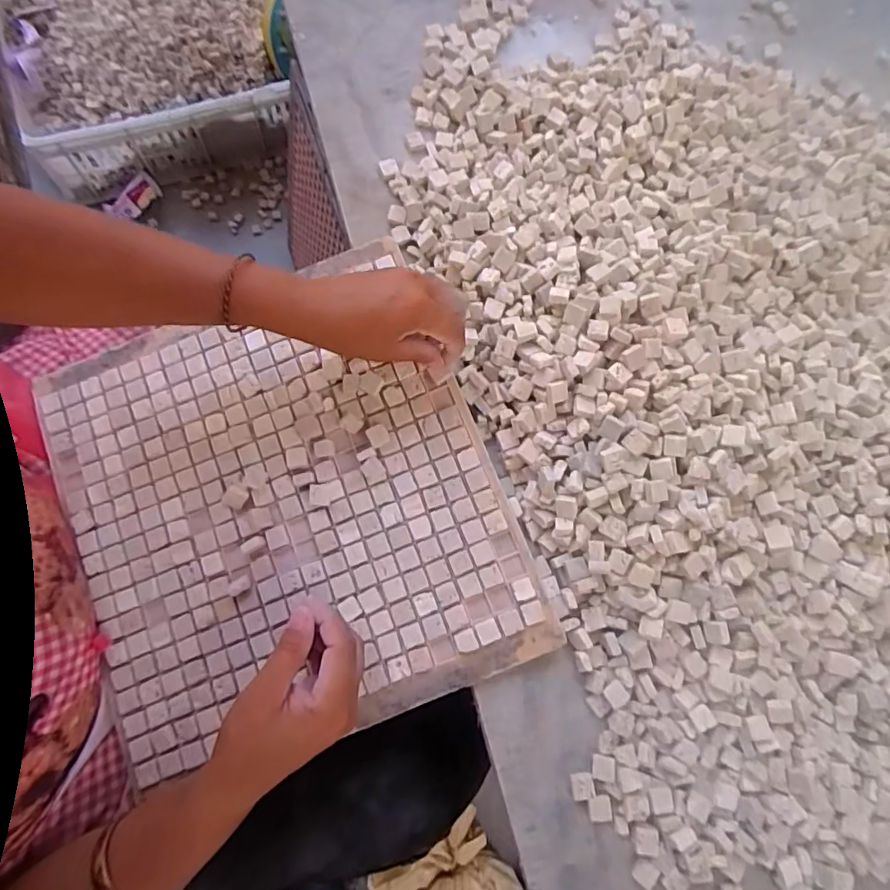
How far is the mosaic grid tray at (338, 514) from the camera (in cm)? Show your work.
Opposite edges: (87, 577), (493, 464)
True span ≈ 32.1 cm
Span in pixels = √((493 − 87)² + (577 − 464)²) = 421 px
Focal length ≈ 550 px
Distance from the camera = focal length × true span / span in pixels = 550 × 32.1 / 421 = 41.9 cm
